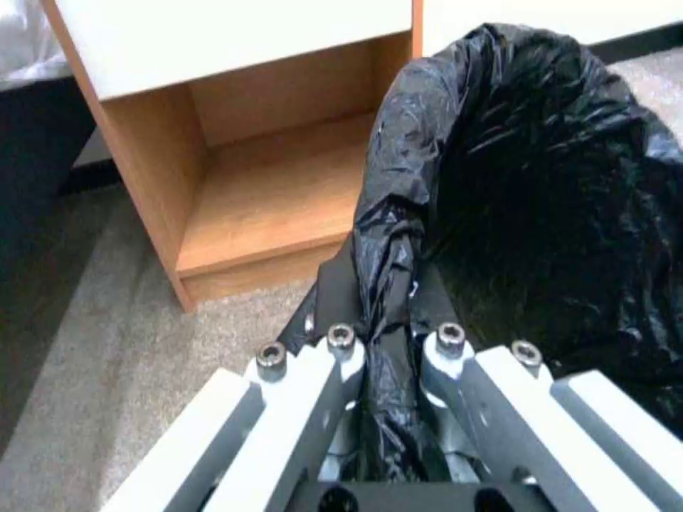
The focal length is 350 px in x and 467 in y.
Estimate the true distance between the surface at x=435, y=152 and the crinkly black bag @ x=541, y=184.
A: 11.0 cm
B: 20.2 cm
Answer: A
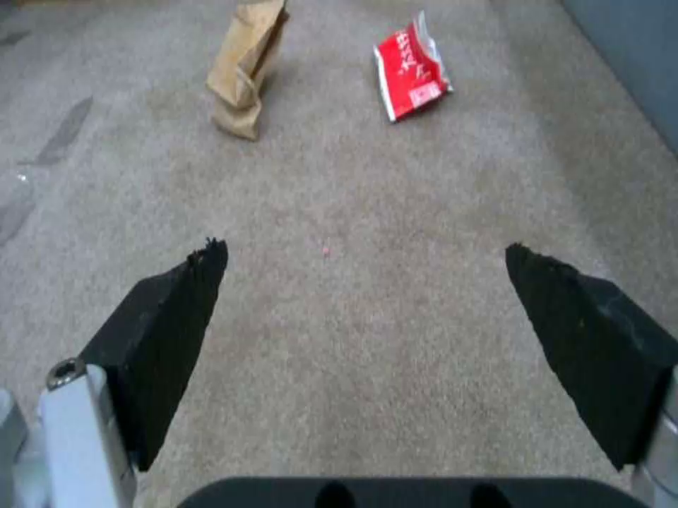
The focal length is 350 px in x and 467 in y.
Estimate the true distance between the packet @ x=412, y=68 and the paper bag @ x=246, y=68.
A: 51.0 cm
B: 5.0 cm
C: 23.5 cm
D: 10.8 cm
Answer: C
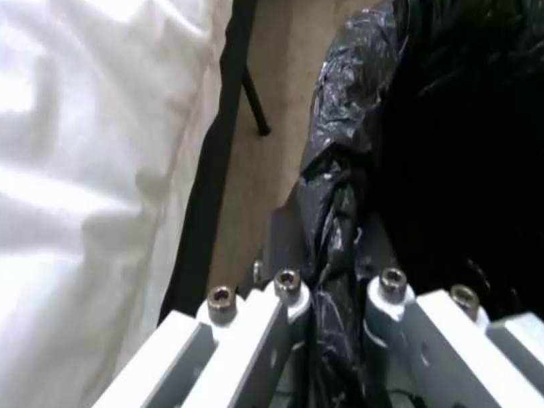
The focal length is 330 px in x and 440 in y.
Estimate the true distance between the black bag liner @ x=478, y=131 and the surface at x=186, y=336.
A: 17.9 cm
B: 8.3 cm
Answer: A
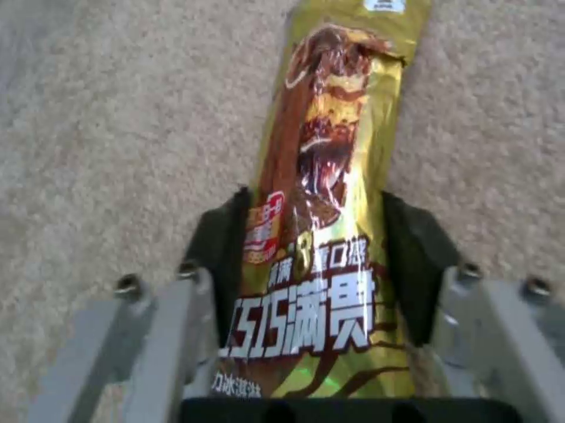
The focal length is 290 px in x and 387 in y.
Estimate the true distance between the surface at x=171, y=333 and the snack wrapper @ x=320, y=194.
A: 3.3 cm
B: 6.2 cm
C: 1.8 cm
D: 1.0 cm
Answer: B
